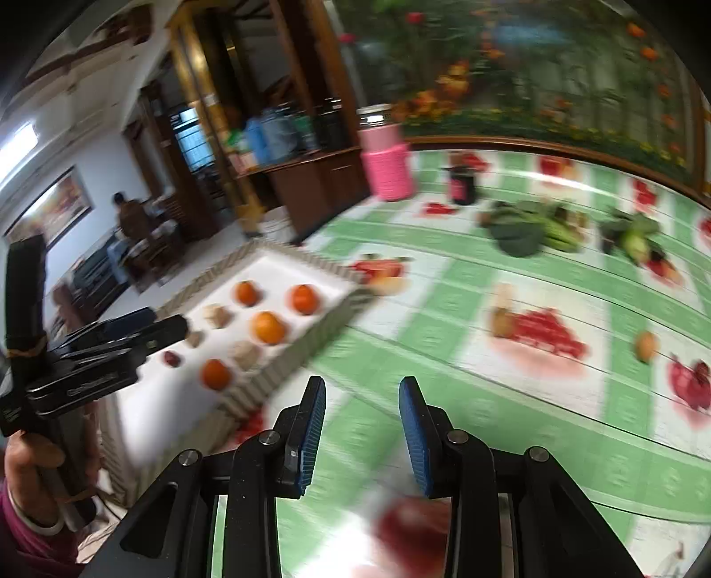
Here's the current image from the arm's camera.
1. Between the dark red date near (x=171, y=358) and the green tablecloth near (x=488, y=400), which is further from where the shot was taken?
Probably the dark red date.
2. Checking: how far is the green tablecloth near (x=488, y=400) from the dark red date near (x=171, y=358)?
~0.33 m
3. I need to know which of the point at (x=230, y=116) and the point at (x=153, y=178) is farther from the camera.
That would be the point at (x=153, y=178).
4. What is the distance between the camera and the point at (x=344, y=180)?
The camera is 1.39 m from the point at (x=344, y=180).
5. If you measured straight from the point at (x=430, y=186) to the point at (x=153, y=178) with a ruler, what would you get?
Close to 4.82 m.
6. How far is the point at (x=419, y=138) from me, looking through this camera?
It's about 1.05 m away.
